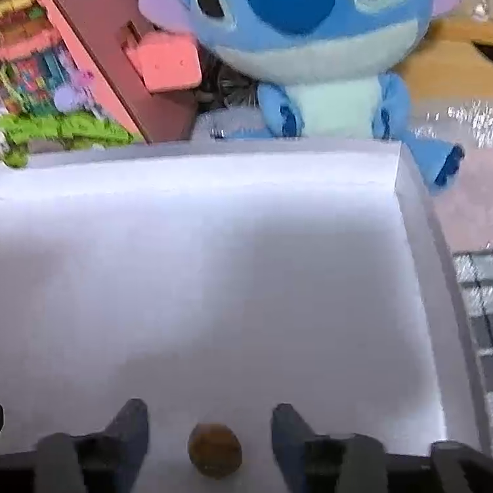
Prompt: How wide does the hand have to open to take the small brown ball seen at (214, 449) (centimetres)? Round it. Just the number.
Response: 2

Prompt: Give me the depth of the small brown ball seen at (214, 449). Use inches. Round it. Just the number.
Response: 7

